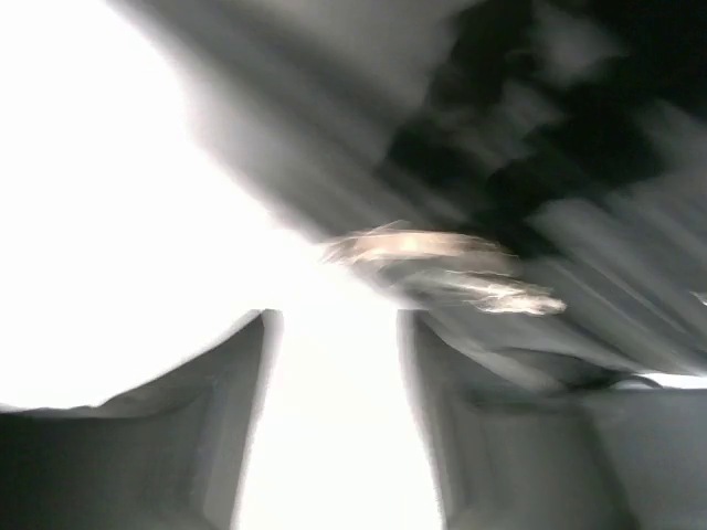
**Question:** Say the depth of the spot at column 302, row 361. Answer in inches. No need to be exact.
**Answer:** approximately 9 inches

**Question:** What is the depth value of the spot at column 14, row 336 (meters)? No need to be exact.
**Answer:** approximately 0.20 meters

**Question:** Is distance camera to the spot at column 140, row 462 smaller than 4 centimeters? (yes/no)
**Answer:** no

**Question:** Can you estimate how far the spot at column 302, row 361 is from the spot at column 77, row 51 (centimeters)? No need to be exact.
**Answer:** approximately 22 centimeters

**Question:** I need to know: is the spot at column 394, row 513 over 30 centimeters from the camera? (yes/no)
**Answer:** no

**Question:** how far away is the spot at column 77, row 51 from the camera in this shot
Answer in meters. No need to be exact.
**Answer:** approximately 0.25 meters

